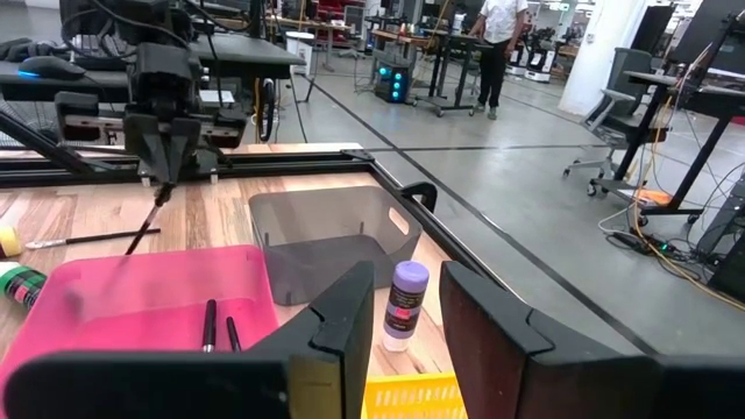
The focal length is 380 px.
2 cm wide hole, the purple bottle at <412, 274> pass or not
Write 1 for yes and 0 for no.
0
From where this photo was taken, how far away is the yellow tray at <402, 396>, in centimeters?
Close to 30.7 cm.
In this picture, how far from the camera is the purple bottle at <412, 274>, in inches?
14.1 in or so.
